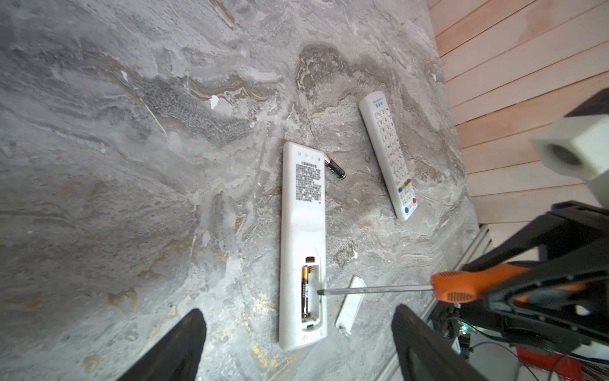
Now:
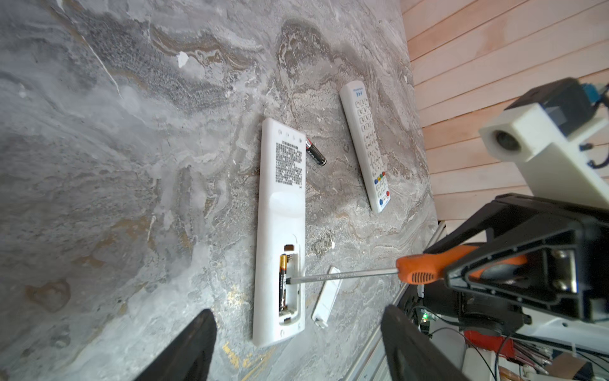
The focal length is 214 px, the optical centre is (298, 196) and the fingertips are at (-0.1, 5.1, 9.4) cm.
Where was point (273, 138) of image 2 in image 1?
[293, 160]
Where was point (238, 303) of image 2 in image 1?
[265, 309]
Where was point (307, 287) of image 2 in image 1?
[329, 296]
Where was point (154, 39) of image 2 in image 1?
[192, 89]
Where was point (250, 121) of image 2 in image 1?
[272, 145]
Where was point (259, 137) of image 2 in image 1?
[281, 159]
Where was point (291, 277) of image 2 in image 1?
[315, 288]
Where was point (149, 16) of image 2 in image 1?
[188, 71]
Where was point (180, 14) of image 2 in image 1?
[211, 63]
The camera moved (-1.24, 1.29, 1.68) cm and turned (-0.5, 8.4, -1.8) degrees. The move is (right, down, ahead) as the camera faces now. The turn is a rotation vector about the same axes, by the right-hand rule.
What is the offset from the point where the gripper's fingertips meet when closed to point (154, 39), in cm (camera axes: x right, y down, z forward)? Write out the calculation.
Same point in image 1: (192, 89)
Lens distortion: small
With the camera's turn undone = (192, 89) rotated by (0.5, -8.4, 1.8) degrees = (153, 73)
Parallax in y = 73 - 39 = 34 px
Pixels from centre = 73 - 196 = -123 px
Depth = (focal length * move down - pixels from centre * move ahead) / parallax = (214 * 1.29 - (-123) * 1.68) / 34 = (276.06 - (-206.64)) / 34 = 482.7 / 34 = 14.2 cm
Right of the camera ~ -9.5 cm
Down from the camera ~ -9.8 cm
From the fingertips = (right, down, depth) - fingertips = (-9.5, -9.8, 14.2) - (-0.1, 5.1, 9.4) = (-9.4, -14.9, 4.8) cm
Would the fingertips close on that exact spot? no
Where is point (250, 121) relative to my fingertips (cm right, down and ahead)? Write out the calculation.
Same point in image 1: (272, 145)
Lens distortion: small
With the camera's turn undone = (272, 145) rotated by (0.5, -8.4, 1.8) degrees = (241, 140)
Parallax in y = 140 - 121 = 19 px
Pixels from centre = 140 - 196 = -56 px
Depth = (focal length * move down - pixels from centre * move ahead) / parallax = (214 * 1.29 - (-56) * 1.68) / 19 = (276.06 - (-94.08)) / 19 = 370.14 / 19 = 19.5 cm
Right of the camera ~ -4.4 cm
Down from the camera ~ -6.4 cm
From the fingertips = (right, down, depth) - fingertips = (-4.4, -6.4, 19.5) - (-0.1, 5.1, 9.4) = (-4.3, -11.5, 10.1) cm
Would the fingertips close on that exact spot? no
